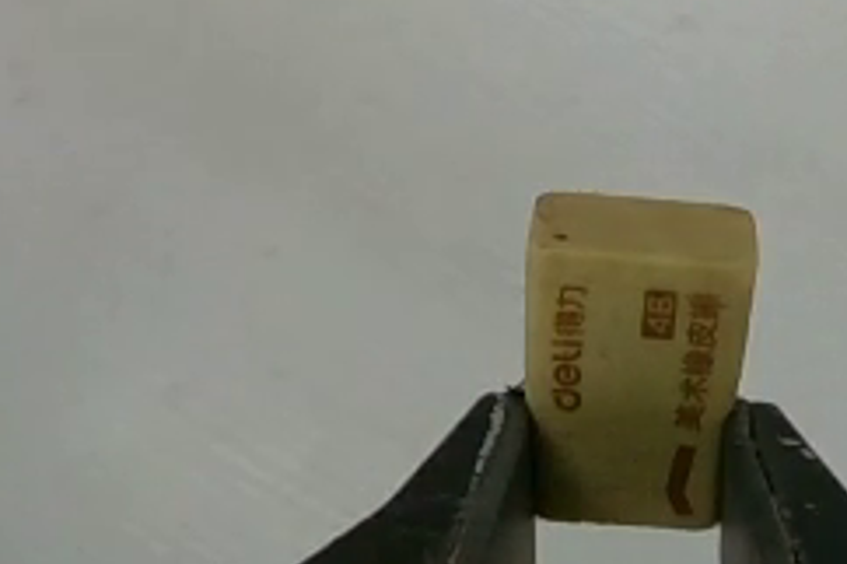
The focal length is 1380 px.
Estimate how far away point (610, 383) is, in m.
0.136
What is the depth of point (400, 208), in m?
0.328
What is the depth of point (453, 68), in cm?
32.6
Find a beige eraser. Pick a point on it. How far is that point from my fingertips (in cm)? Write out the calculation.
Where the fingertips would meet: pixel (625, 426), depth ≈ 14.9 cm
Beige eraser: pixel (642, 282), depth ≈ 13.1 cm
Forward = object depth - fingertip depth = 13.1 - 14.9 = -1.8 cm
Right of the fingertips ≈ 0.2 cm
Down from the fingertips ≈ -1.6 cm
Distance = √(forward² + right² + down²) = √((-1.8)² + 0.2² + (-1.6)²) = 2.4 cm
